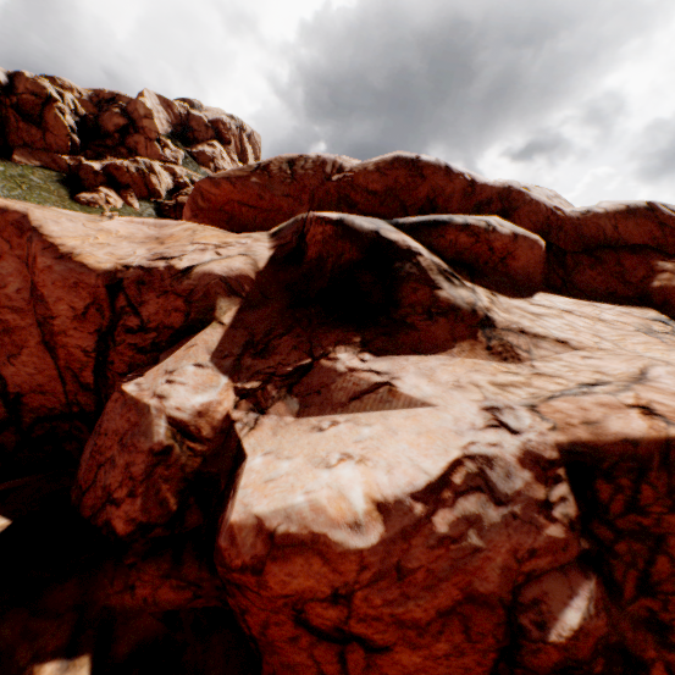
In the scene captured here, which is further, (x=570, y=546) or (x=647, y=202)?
(x=647, y=202)

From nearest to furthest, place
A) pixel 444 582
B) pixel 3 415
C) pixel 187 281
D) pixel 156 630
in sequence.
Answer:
1. pixel 444 582
2. pixel 156 630
3. pixel 187 281
4. pixel 3 415

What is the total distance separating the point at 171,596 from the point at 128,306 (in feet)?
32.7

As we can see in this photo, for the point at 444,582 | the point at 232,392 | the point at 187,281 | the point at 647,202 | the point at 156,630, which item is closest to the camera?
the point at 444,582

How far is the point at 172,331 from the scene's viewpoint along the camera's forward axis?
1390 cm

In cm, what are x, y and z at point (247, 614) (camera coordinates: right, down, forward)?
(-177, 542, 759)

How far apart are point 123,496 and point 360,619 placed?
250 inches

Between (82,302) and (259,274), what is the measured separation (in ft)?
22.1

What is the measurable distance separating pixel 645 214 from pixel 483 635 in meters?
22.5

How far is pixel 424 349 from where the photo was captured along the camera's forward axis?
12.8m

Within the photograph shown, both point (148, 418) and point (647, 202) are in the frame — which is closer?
point (148, 418)

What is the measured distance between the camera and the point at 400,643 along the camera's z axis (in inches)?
269

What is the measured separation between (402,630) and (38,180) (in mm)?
64641

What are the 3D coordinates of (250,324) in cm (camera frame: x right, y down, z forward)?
(-315, -48, 1408)

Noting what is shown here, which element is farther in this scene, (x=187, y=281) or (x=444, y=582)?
(x=187, y=281)

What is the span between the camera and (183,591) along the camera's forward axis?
8.86 m

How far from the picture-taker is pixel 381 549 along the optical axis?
652 cm

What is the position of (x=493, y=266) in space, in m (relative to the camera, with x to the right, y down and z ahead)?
(6.94, -3.15, 17.57)

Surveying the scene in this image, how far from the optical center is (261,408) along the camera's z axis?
37.3 ft

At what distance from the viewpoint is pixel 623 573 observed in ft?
23.2

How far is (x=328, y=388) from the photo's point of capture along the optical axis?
38.6 feet

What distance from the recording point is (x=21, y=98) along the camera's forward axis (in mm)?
51850

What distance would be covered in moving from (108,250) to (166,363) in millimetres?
7020
